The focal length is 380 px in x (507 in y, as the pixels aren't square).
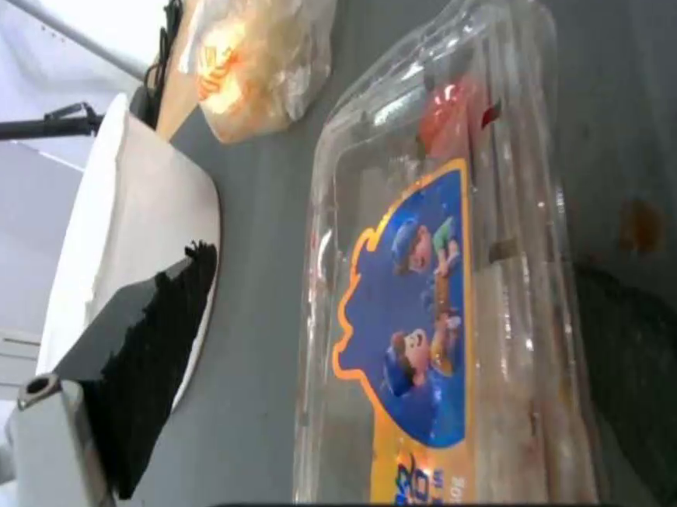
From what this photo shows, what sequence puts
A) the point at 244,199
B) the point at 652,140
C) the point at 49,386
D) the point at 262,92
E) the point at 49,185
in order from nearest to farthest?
the point at 49,386 → the point at 652,140 → the point at 262,92 → the point at 244,199 → the point at 49,185

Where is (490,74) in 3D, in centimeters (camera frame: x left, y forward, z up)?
(-5.1, 12.6, 4.5)

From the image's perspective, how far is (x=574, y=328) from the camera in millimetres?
102

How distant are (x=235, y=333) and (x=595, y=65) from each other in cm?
23.7

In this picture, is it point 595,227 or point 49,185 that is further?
point 49,185

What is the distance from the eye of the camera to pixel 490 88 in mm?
125

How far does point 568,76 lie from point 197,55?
0.196m

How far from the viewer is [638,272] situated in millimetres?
108

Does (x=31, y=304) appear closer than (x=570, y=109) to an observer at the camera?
No

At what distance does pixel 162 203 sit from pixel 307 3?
155 millimetres

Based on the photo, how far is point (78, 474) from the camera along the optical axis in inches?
2.30

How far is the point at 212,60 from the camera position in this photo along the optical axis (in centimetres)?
22.4

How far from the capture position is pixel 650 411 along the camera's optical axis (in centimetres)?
7.8

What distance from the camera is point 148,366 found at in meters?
0.083

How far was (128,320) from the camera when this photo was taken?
8.2cm

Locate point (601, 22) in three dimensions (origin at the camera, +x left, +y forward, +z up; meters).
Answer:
(-0.092, 0.129, 0.060)

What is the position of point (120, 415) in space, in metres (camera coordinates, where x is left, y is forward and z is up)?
(0.042, 0.073, -0.024)

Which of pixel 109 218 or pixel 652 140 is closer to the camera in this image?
pixel 652 140

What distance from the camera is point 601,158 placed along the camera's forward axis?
121 mm

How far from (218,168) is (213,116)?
11.0 centimetres

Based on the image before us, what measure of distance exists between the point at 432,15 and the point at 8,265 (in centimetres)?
106.0

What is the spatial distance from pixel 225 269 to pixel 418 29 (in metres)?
0.199

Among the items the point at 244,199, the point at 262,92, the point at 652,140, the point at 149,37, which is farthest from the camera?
the point at 149,37
